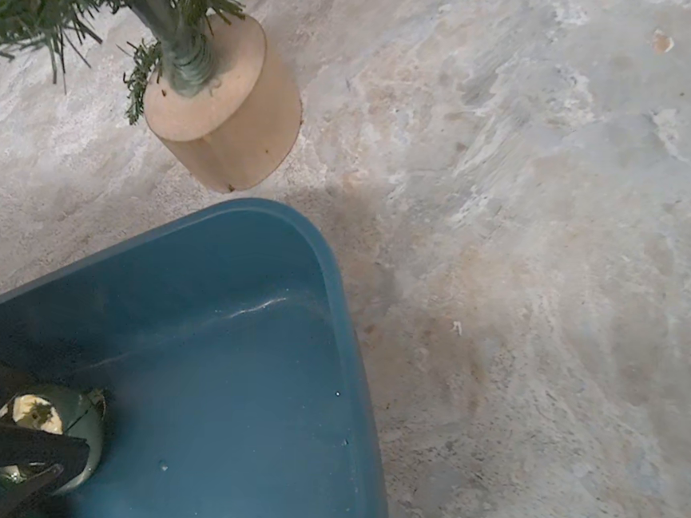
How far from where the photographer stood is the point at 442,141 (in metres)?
0.283

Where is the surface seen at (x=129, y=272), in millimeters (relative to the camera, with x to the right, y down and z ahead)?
(-106, 7, 248)

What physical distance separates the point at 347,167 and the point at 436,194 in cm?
5.2

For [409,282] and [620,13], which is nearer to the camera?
[409,282]

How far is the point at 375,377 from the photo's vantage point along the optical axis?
0.805 ft

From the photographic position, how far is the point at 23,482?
0.750ft

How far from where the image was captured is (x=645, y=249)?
234mm

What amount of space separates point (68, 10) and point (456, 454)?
0.201m

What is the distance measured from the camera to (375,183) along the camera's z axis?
0.287 m

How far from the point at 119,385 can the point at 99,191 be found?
142mm

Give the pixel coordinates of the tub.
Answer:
(335,323)

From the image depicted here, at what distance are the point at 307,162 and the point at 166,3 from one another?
107 millimetres

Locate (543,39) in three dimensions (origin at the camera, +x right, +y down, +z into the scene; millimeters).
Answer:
(91, -95, 287)

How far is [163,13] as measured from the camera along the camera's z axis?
9.39 inches

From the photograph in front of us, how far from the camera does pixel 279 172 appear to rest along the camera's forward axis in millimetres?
311

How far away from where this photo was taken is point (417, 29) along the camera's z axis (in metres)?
0.317

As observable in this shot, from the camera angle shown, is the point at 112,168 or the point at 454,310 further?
the point at 112,168

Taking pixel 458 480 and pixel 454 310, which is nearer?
pixel 458 480
